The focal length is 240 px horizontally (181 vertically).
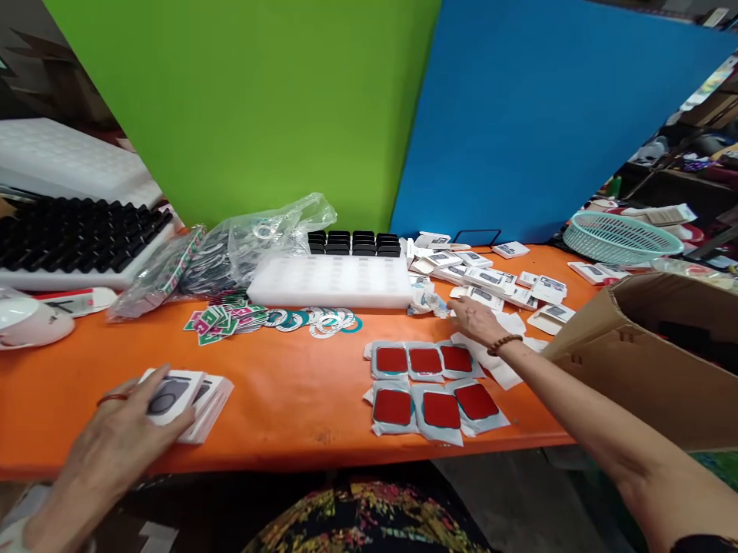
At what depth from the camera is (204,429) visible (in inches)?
13.00

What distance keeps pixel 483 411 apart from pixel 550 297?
1.322 feet

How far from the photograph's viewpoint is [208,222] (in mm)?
656

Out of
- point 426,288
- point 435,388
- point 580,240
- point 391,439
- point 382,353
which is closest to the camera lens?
point 391,439

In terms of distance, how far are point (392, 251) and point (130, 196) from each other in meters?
0.85

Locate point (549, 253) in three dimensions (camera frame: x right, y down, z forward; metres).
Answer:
(0.617, -0.103, 0.833)

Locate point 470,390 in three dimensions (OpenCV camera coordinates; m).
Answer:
(0.168, 0.249, 0.403)

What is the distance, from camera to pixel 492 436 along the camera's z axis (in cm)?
36.2

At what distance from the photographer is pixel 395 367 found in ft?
1.41

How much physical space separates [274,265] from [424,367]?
0.42 m

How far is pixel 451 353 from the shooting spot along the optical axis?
1.508 ft

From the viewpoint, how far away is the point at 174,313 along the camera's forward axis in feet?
1.68

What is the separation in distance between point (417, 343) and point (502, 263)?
19.70 inches

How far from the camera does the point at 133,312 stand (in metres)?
0.48

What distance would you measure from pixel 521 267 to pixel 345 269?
0.56 meters

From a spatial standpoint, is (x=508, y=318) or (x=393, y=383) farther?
(x=508, y=318)

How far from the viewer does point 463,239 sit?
2.525ft

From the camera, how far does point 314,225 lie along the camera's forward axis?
0.50 meters

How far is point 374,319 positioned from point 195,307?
1.285 ft

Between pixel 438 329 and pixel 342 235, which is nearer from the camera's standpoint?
pixel 438 329

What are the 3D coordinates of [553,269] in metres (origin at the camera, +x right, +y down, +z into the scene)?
(0.572, -0.030, 0.756)

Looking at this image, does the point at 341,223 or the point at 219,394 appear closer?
the point at 219,394

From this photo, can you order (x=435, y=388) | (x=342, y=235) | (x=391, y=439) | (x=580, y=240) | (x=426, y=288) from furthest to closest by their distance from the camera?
(x=580, y=240), (x=342, y=235), (x=426, y=288), (x=435, y=388), (x=391, y=439)
